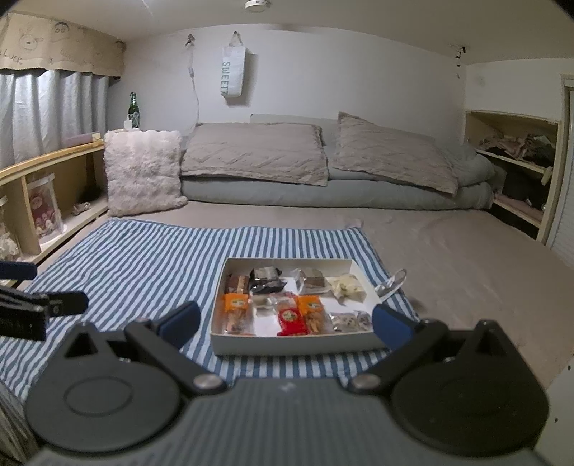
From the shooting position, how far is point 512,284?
2.109 feet

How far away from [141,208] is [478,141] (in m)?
2.131

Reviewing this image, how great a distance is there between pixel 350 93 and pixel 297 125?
402mm

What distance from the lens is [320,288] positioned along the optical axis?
23.85 inches

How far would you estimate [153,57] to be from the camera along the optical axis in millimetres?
1182

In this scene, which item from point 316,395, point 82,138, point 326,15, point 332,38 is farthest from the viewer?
point 332,38

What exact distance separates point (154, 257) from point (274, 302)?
414 mm

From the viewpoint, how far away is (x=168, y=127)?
4.628 feet

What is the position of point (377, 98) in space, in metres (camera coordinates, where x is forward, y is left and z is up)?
(1.405, -0.546, 0.891)

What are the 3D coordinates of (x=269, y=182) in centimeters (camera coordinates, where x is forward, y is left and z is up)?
(123.0, 9.4, 28.4)

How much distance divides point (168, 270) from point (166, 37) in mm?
1476

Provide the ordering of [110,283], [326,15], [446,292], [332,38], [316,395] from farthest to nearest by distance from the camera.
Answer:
[332,38] → [326,15] → [446,292] → [110,283] → [316,395]

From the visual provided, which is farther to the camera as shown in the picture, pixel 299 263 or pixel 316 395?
pixel 299 263

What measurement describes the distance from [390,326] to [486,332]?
4.3cm

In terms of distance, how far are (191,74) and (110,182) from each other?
0.845m

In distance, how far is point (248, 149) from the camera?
4.008 feet

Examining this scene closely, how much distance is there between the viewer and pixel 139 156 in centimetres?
94.5

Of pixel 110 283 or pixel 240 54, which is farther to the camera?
pixel 240 54

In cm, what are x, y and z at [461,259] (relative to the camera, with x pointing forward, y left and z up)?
(80.2, -61.3, -6.0)

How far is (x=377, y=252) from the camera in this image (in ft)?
2.745

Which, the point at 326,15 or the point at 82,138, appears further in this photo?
the point at 326,15

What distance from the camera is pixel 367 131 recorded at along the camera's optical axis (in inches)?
52.94

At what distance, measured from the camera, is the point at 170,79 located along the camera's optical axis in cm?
127.0
